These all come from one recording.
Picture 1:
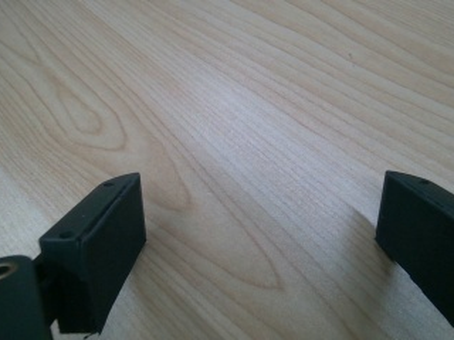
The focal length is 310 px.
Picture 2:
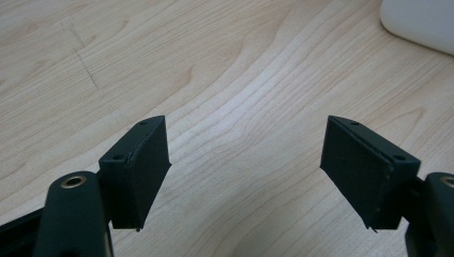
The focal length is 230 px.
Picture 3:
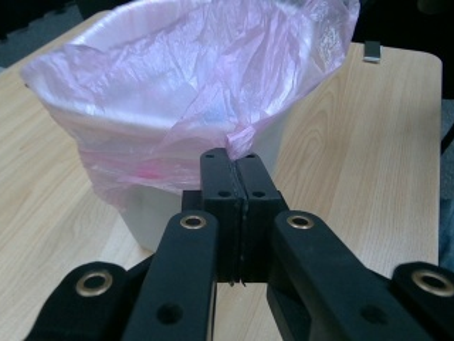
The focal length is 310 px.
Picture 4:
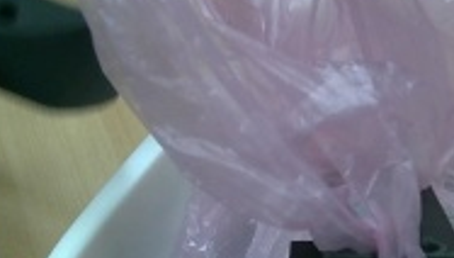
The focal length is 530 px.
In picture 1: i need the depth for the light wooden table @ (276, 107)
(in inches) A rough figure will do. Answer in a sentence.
It's roughly 5 inches from the lens.
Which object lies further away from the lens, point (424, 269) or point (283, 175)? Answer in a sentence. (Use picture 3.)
The farther one is point (283, 175).
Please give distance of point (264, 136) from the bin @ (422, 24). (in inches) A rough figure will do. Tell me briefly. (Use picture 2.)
approx 6 inches
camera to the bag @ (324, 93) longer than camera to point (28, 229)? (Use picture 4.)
no
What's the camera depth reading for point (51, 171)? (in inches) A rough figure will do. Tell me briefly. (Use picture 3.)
Maybe 12 inches.
